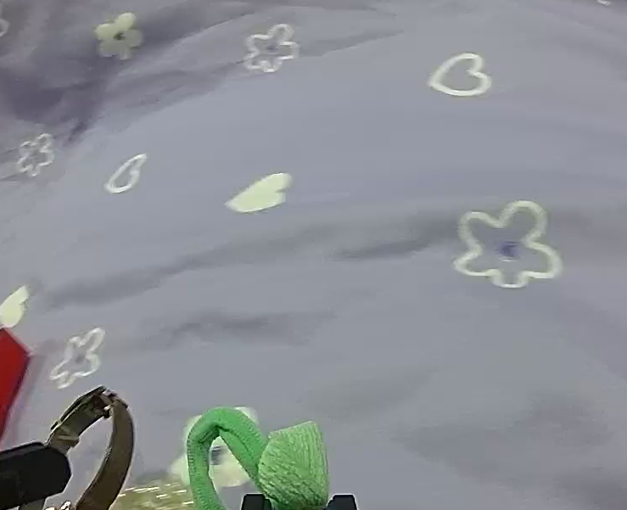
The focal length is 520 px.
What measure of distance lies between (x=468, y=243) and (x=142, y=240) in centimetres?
20.5

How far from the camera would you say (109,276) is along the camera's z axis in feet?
1.052

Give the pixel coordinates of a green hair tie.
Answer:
(282,473)

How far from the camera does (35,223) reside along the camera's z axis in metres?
0.414

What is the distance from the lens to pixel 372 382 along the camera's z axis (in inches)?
7.29

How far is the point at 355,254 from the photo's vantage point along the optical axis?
0.766 feet

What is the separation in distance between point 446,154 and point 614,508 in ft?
0.613

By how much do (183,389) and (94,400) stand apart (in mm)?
59

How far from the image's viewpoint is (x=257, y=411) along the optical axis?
0.648 feet

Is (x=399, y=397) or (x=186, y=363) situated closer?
(x=399, y=397)

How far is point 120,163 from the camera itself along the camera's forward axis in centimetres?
39.1

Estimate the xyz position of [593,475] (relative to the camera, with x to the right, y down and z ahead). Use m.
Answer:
(0.084, 0.060, 0.128)

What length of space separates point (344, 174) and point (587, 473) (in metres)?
0.193

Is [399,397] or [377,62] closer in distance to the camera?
[399,397]

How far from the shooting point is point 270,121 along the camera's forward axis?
338 mm

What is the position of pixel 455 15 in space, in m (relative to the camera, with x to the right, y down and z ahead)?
(0.096, -0.170, 0.326)

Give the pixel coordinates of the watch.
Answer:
(104, 465)

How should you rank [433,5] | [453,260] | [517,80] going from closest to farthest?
1. [453,260]
2. [517,80]
3. [433,5]

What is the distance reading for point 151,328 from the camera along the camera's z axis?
0.874ft
